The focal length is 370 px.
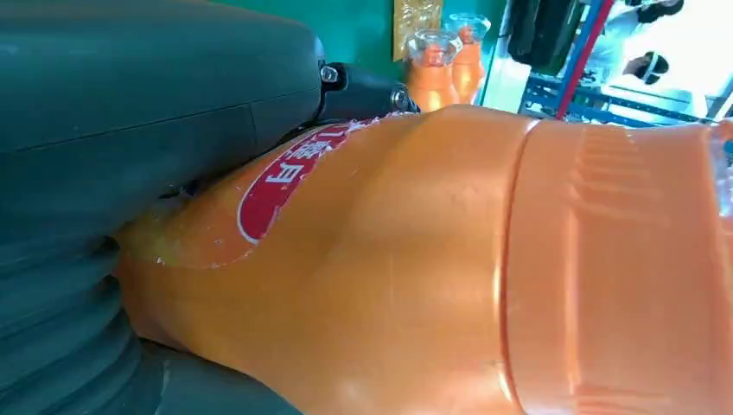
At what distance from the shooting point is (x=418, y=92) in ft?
1.39

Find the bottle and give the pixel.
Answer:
(415, 259)
